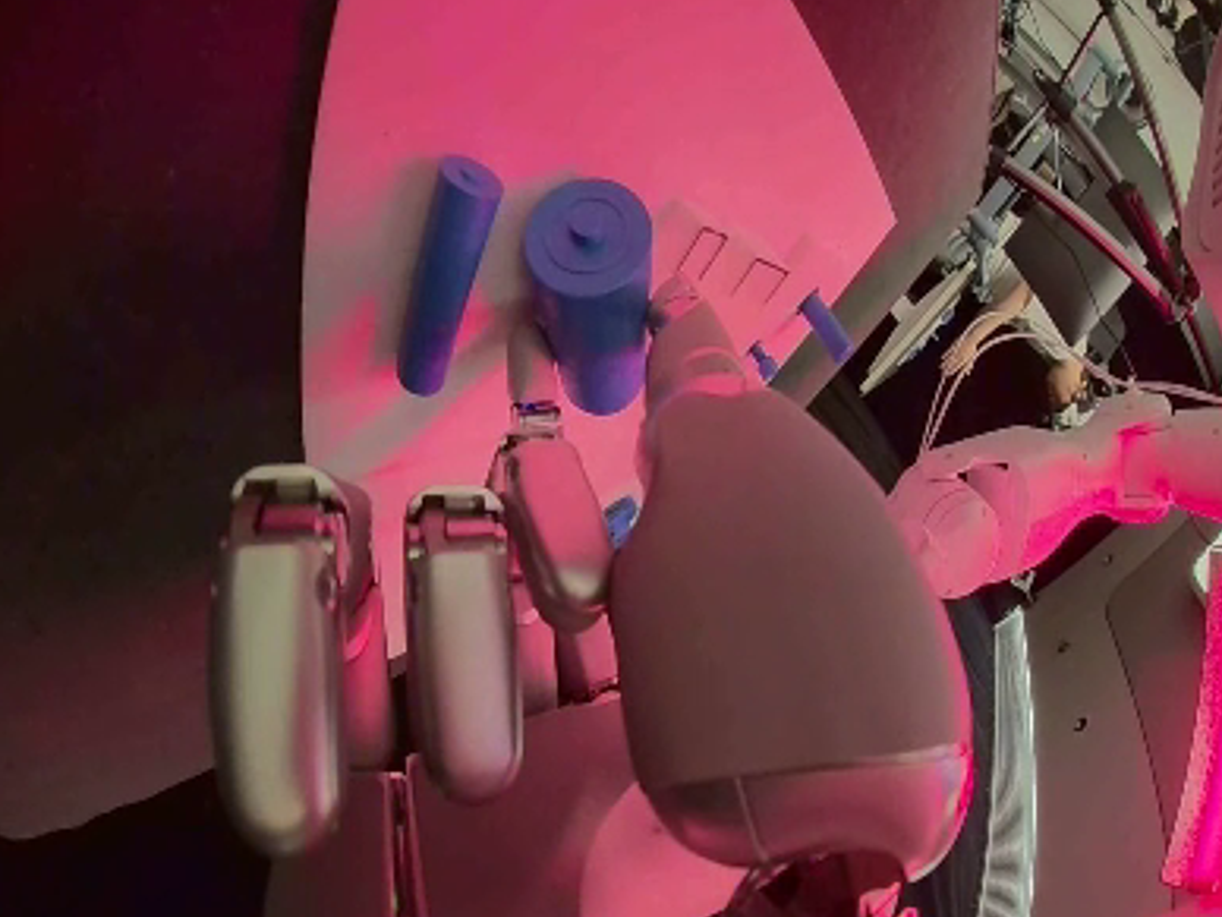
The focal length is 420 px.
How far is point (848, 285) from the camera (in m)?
0.349
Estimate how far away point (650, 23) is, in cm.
8.4
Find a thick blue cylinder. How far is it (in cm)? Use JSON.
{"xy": [593, 285], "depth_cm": 10.3}
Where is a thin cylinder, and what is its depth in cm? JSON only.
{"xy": [448, 272], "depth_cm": 8.5}
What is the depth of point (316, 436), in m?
0.109
